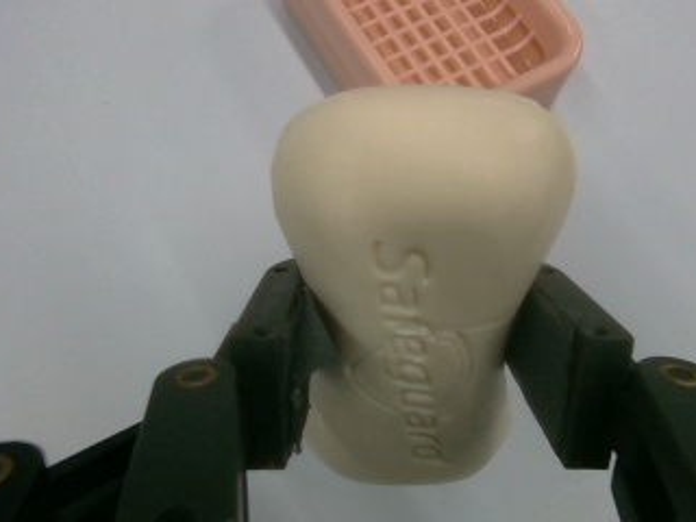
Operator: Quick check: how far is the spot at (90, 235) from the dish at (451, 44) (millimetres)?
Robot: roughly 162 millimetres
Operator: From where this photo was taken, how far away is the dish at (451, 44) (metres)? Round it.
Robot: It's roughly 0.19 metres from the lens.
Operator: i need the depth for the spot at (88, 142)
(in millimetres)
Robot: It's about 193 millimetres away.
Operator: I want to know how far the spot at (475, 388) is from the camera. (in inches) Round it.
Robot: Around 3 inches.
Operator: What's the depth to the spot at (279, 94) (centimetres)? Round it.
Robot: The spot at (279, 94) sits about 20 centimetres away.
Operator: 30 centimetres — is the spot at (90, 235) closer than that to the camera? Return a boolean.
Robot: True
